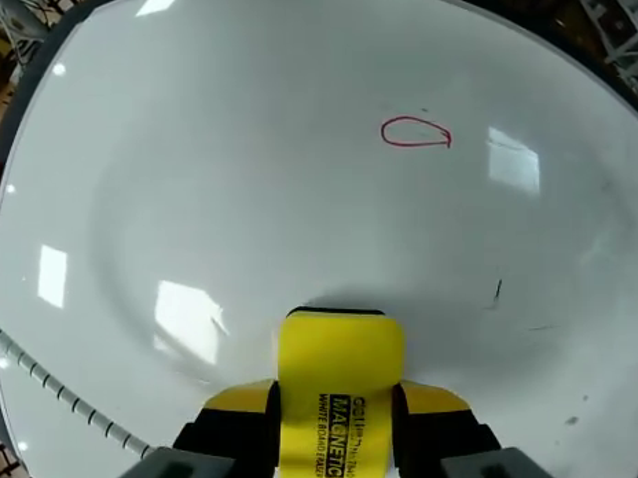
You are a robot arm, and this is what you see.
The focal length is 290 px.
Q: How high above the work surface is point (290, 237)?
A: 0.0 cm
